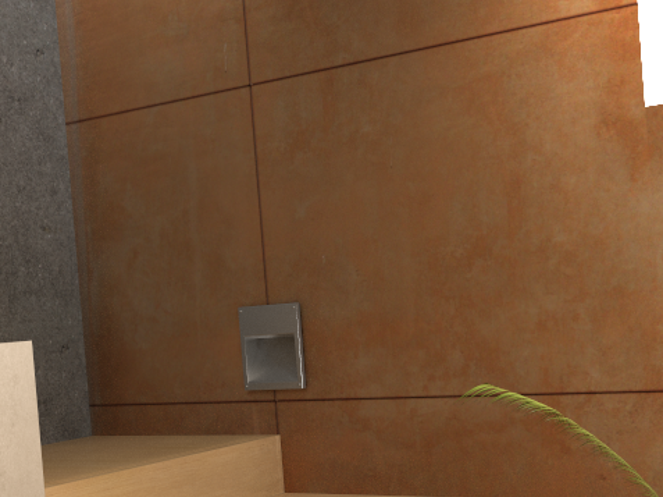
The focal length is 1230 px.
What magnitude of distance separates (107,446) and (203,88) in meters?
1.17

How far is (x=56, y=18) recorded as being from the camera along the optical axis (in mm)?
4261

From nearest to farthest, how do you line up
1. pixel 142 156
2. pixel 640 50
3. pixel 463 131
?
1. pixel 640 50
2. pixel 463 131
3. pixel 142 156

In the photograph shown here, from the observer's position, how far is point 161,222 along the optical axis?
4020mm

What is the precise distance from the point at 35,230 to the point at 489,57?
1.63 metres

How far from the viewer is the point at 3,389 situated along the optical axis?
2.85 m

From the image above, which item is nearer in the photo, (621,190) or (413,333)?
(621,190)

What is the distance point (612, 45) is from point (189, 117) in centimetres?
138

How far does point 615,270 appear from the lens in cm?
320

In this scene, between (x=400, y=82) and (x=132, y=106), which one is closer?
(x=400, y=82)

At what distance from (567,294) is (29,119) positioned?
1908 mm

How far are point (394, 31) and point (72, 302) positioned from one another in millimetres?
1470

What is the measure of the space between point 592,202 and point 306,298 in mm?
929

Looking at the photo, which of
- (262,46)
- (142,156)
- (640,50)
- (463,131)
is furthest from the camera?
(142,156)

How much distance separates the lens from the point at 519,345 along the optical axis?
335cm

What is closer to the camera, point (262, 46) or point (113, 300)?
point (262, 46)

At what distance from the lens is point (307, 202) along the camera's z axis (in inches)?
146

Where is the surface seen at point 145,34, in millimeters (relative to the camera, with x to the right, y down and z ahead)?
(-607, -693, 4048)

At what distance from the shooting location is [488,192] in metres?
3.39

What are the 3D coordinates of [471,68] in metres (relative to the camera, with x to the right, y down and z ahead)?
(0.38, -0.48, 3.42)

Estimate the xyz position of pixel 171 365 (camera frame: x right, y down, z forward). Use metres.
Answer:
(-0.52, 0.38, 4.00)

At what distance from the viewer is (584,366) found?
3.25 m

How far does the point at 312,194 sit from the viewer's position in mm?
3703
